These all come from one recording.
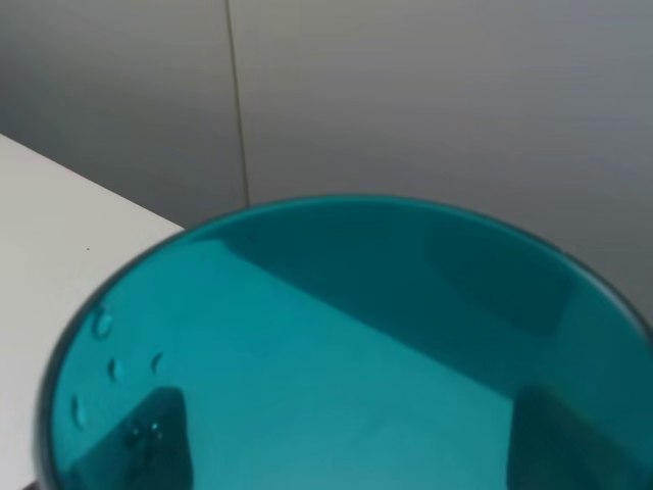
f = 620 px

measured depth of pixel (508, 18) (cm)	31.3
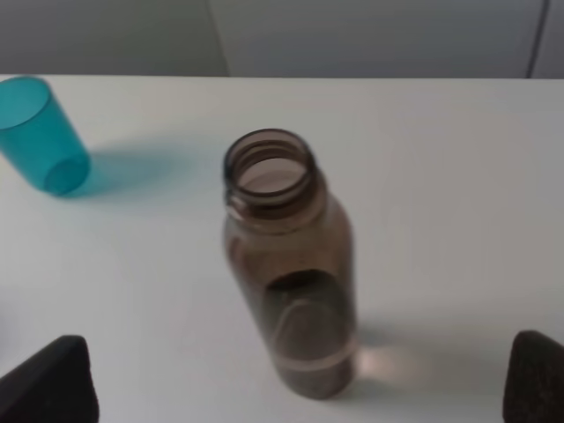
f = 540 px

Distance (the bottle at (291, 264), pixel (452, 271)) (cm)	23.0
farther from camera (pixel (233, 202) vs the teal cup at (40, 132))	teal cup at (40, 132)
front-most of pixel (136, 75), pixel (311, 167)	pixel (311, 167)
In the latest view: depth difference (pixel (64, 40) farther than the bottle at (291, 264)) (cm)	50.2
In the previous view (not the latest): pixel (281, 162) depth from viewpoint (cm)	45.3
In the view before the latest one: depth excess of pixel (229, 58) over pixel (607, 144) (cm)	10.9
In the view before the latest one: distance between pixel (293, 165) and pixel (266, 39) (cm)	8.9
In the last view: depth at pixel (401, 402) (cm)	38.5
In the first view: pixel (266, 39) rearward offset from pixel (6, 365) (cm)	10.6
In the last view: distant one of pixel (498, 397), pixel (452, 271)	pixel (452, 271)
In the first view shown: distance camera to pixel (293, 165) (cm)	44.7
